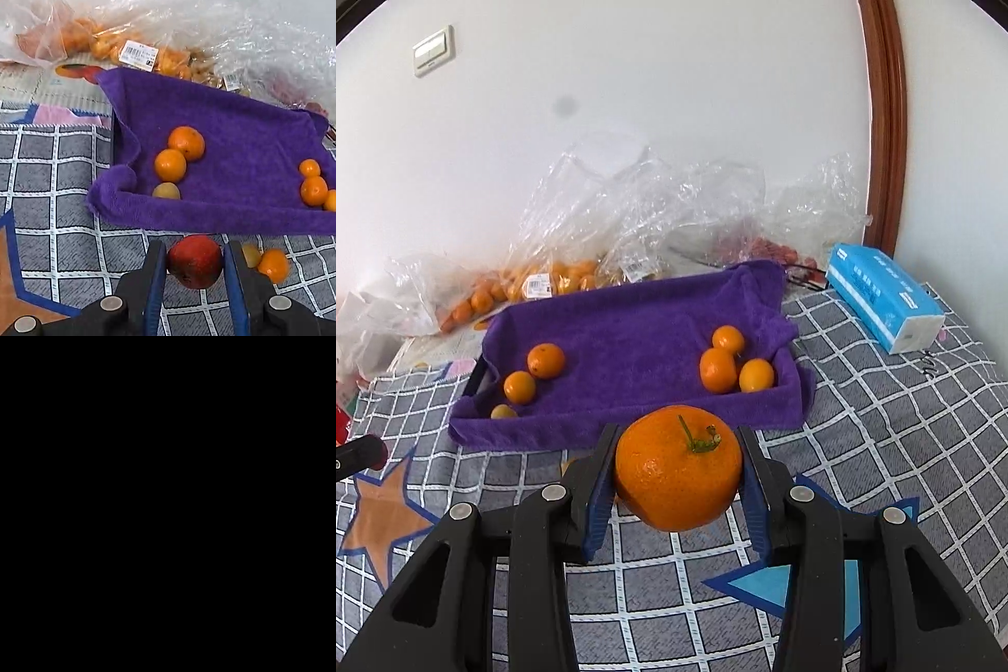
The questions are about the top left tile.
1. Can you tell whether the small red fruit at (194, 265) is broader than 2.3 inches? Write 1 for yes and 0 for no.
0
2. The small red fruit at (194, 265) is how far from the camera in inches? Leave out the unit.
4.5
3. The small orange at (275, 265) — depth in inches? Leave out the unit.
10.2
